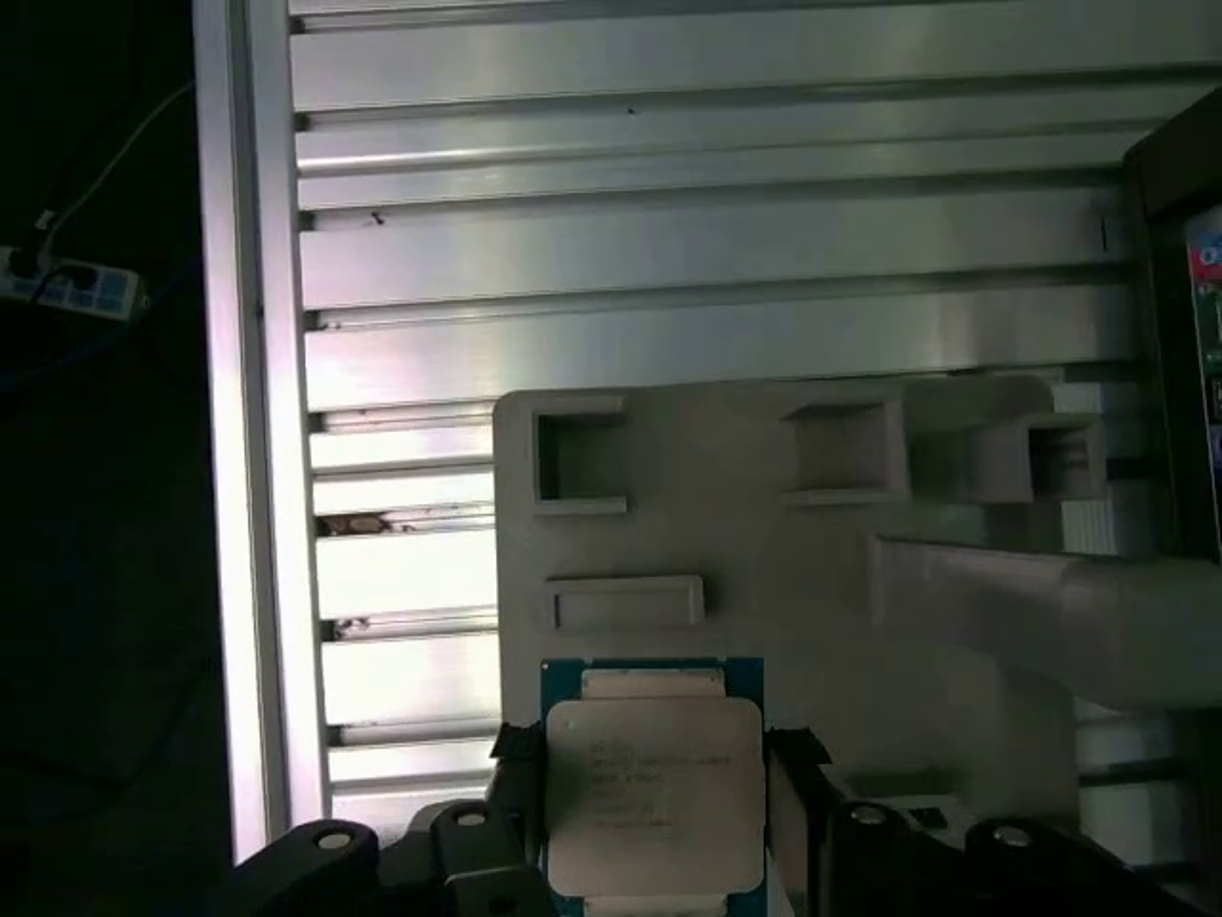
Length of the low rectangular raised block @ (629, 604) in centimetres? 5.4 cm
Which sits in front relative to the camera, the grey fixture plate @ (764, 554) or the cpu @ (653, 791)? the cpu
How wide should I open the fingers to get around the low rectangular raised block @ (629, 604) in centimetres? 1.9 cm
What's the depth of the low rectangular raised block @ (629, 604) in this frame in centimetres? 27.2 cm
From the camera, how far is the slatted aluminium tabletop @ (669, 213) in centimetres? 29.8 cm
